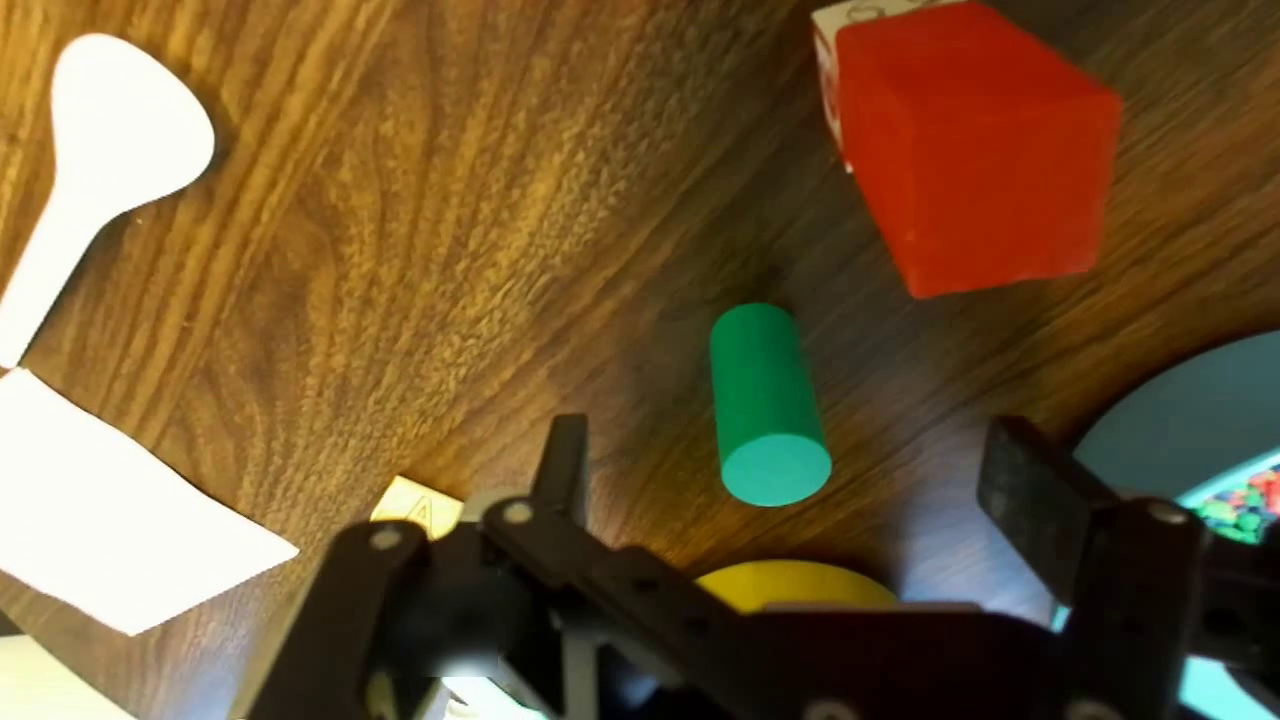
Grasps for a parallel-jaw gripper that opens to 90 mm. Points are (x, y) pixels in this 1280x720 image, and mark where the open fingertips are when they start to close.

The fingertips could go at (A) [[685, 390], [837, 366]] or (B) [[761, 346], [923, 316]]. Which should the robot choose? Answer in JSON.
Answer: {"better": "A", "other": "finger_hits_object"}

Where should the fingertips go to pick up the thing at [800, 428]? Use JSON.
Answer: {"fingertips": [[677, 407], [852, 382]]}

